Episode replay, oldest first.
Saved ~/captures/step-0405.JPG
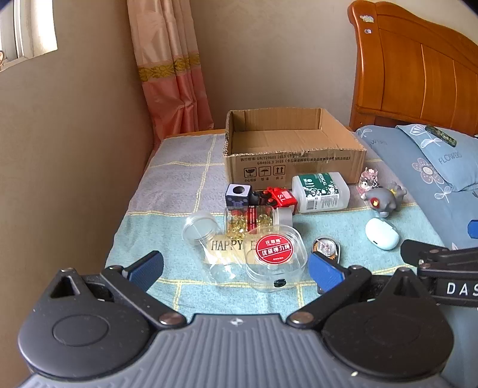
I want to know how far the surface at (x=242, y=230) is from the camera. around 29.6 centimeters
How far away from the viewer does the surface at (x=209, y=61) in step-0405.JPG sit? around 91.1 centimeters
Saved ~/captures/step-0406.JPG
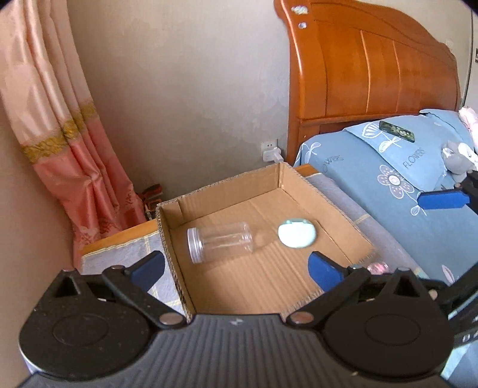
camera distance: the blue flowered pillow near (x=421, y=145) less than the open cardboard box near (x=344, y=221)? nope
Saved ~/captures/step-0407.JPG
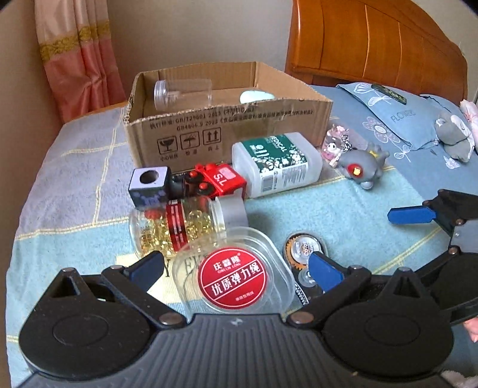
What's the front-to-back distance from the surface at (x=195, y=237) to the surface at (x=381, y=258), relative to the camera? around 2.7 centimeters
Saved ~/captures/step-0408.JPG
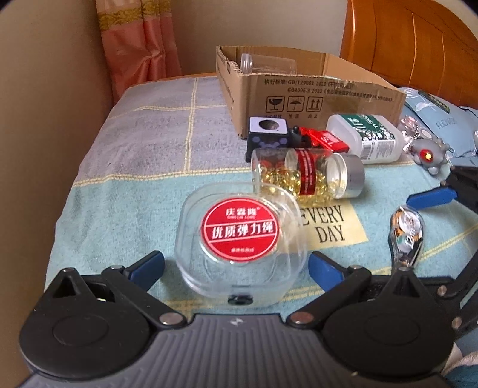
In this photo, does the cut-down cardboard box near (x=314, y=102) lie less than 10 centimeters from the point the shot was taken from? nope
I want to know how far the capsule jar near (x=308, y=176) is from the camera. around 15.8 centimeters
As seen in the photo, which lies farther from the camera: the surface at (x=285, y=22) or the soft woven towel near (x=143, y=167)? the surface at (x=285, y=22)
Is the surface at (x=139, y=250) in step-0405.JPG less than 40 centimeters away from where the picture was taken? yep
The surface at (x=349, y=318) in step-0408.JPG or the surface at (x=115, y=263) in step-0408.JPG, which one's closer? the surface at (x=349, y=318) in step-0408.JPG
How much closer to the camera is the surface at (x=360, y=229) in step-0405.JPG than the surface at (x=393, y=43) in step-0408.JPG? 27.7 centimeters
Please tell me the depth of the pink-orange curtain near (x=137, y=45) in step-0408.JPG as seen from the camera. around 49.6 centimeters
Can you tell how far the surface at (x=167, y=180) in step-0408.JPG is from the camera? around 20.6 centimeters
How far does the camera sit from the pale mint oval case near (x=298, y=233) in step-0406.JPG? around 33.1 centimeters
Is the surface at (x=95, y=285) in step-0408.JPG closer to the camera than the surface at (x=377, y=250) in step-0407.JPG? yep
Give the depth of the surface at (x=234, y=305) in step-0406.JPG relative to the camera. around 28.1 centimeters
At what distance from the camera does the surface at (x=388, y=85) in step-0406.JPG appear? around 77.7 centimeters
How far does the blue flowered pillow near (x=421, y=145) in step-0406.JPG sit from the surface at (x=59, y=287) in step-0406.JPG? around 100.1 centimeters
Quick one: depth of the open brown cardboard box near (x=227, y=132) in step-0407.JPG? around 23.5 centimeters
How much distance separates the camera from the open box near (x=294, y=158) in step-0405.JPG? around 35.0 centimeters
